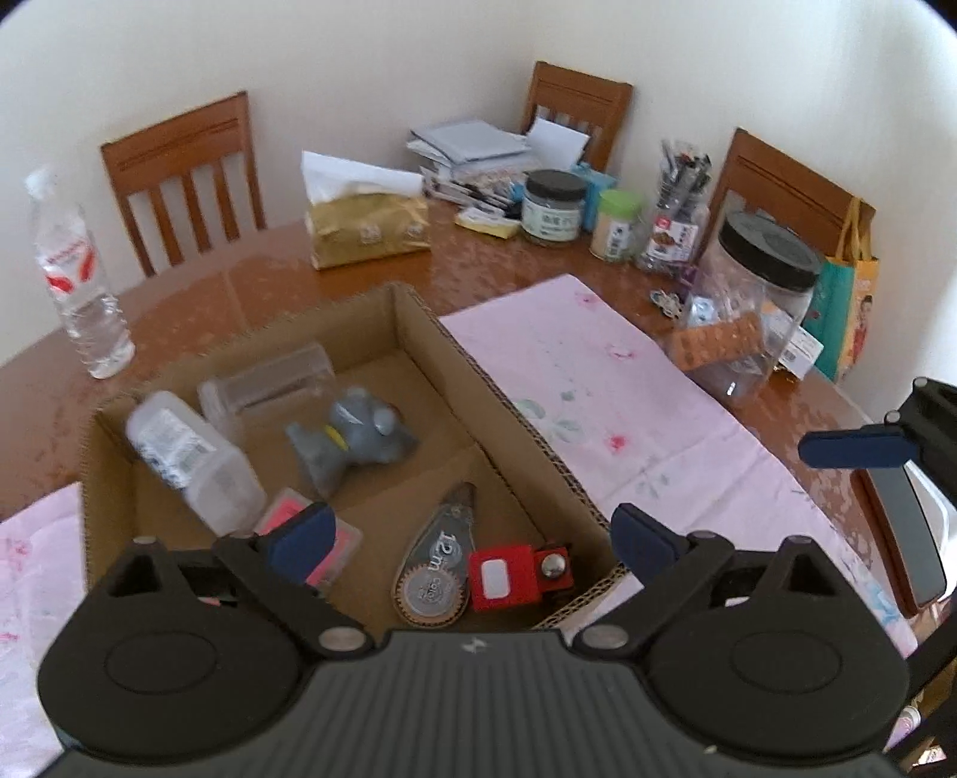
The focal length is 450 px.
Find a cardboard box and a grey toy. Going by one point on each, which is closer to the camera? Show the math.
Cardboard box: at (383, 342), depth ≈ 33.7 cm
Grey toy: at (363, 430), depth ≈ 24.9 cm
Comparison: 24.9 < 33.7
Answer: grey toy
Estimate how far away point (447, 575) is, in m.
0.22
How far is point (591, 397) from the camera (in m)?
0.34
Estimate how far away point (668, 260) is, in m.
0.45
